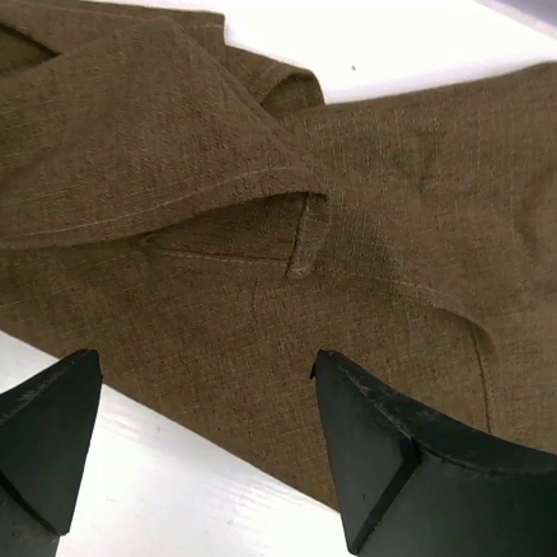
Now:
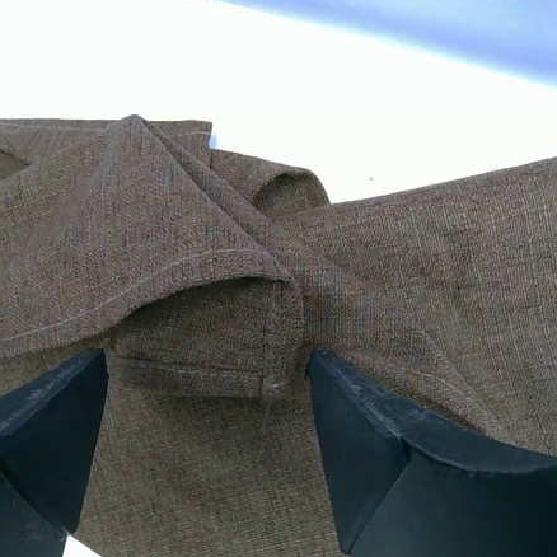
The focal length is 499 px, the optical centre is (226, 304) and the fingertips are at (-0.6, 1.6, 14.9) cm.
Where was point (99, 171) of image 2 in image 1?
[141, 76]
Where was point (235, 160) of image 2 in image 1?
[247, 58]
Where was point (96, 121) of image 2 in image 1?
[107, 4]
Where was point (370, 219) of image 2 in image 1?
[363, 119]
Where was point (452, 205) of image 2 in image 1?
[426, 110]
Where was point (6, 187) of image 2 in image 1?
[39, 80]
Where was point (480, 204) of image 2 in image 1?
[447, 110]
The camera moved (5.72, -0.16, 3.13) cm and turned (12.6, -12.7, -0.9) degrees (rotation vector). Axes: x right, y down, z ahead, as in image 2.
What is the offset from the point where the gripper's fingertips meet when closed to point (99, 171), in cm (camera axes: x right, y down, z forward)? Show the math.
Match in image 1: (141, 76)
Lens distortion: small
Corrected for the turn = (141, 76) rotated by (-12.6, 12.7, 0.9) degrees = (257, 200)
Disparity in x = 257 - 99 = 158 px
Pixels from centre = 257 - 226 = 31 px
Depth = (focal length × move right - pixels from centre × move ahead) / disparity = (499 × 5.72 - 31 × 3.13) / 158 = (2854.28 - 97.03) / 158 = 2757.25 / 158 = 17.5 cm
Right of the camera = (x - centre x) × depth / focal length = (99 - 226) × 17.5 / 499 = -4.5 cm
Down from the camera = (y - centre y) × depth / focal length = (171 - 304) × 17.5 / 499 = -4.7 cm
From the fingertips = (right, down, depth) - fingertips = (-4.5, -4.7, 17.5) - (-0.6, 1.6, 14.9) = (-3.9, -6.3, 2.6) cm
Would the fingertips close on that exact spot? no
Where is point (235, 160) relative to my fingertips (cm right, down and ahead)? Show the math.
Match in image 1: (247, 58)
Lens distortion: small
Corrected for the turn = (247, 58) rotated by (-12.6, 12.7, 0.9) degrees = (358, 179)
Disparity in x = 358 - 235 = 123 px
Pixels from centre = 358 - 226 = 132 px
Depth = (focal length × move right - pixels from centre × move ahead) / disparity = (499 × 5.72 - 132 × 3.13) / 123 = (2854.28 - 413.16) / 123 = 2441.12 / 123 = 19.8 cm
Right of the camera = (x - centre x) × depth / focal length = (235 - 226) × 19.8 / 499 = 0.4 cm
Down from the camera = (y - centre y) × depth / focal length = (160 - 304) × 19.8 / 499 = -5.7 cm
From the fingertips = (right, down, depth) - fingertips = (0.4, -5.7, 19.8) - (-0.6, 1.6, 14.9) = (1.0, -7.3, 4.9) cm
Would the fingertips close on that exact spot? no
